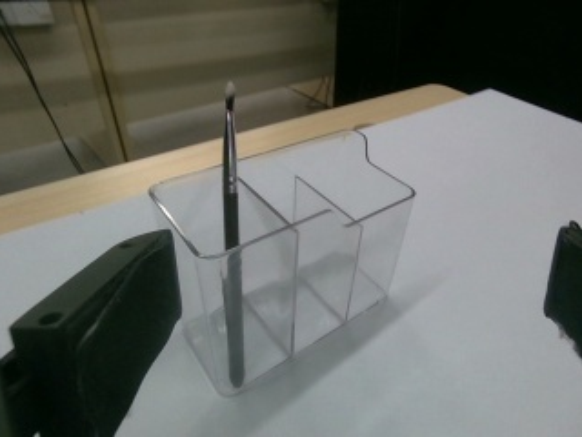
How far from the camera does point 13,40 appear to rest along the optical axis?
1099mm

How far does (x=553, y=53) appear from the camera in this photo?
37.78 inches

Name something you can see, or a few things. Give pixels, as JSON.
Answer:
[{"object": "clear organizer", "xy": [288, 264]}]

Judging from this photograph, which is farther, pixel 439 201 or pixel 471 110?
pixel 471 110

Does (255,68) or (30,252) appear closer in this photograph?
(30,252)

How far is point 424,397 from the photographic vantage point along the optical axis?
209 mm

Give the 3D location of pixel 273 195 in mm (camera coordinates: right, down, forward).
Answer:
(-9, -13, 230)

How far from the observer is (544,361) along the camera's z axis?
0.226 metres

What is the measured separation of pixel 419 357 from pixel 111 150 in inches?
57.87

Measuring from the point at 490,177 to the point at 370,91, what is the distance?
1202 mm

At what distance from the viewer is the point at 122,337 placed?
71 millimetres

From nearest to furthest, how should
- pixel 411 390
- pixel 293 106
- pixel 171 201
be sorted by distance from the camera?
pixel 171 201, pixel 411 390, pixel 293 106

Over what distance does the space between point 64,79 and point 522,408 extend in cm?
140.8

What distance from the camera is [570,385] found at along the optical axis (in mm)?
215

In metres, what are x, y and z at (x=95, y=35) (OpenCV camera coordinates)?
(-0.586, -0.552, 1.226)

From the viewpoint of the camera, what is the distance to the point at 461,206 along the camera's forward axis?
35.2 cm

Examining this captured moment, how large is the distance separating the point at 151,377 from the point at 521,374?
8.27 inches

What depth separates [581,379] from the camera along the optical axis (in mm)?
217
